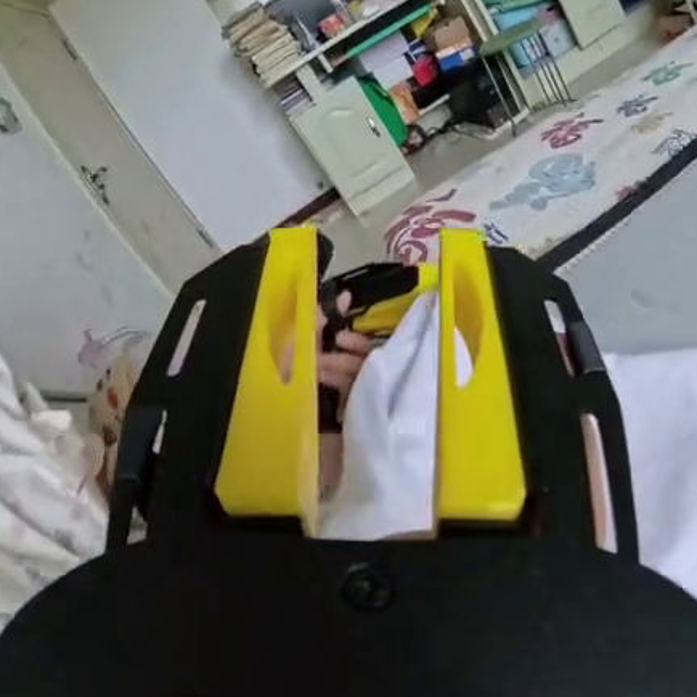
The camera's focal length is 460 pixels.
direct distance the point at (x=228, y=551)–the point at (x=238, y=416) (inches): 1.0
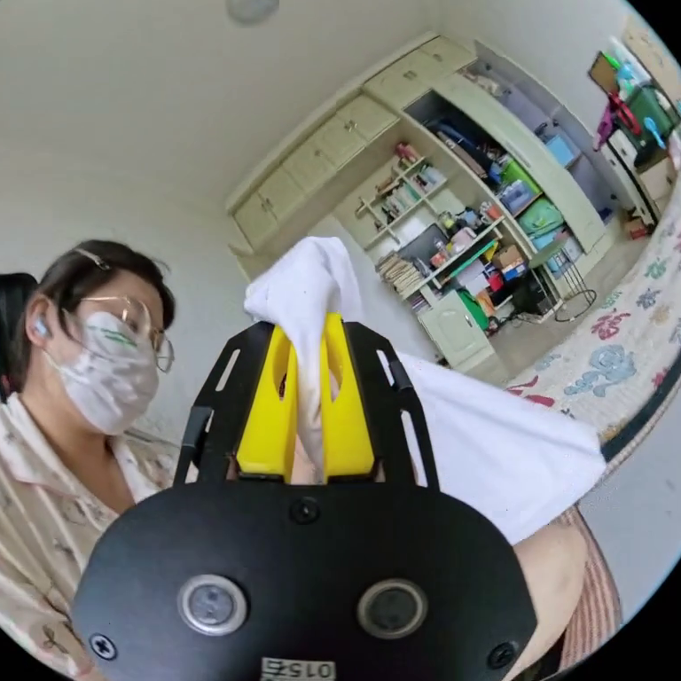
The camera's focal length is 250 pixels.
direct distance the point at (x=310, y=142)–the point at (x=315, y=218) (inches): 31.8
